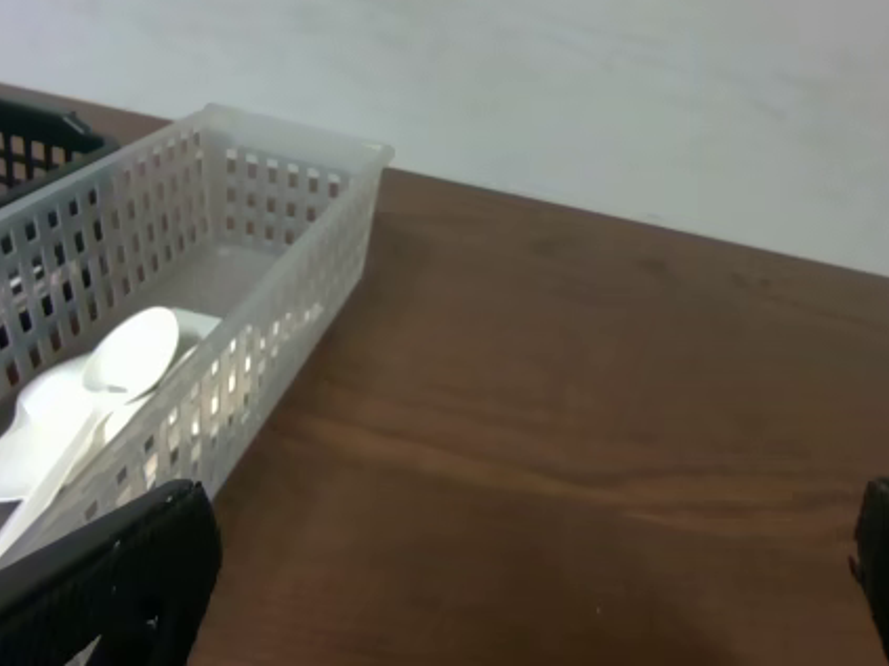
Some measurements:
left or right for the white basket located at column 209, row 223
Answer in a sentence.

Measured against the claw, the white basket located at column 209, row 223 lies left.

Ignoring left-right and up-down, how far ahead of the fingers along the gripper's axis is the white basket located at column 209, row 223? Answer in a sentence.

The approach-axis offset between the TCP and the white basket located at column 209, row 223 is 13.7 inches.

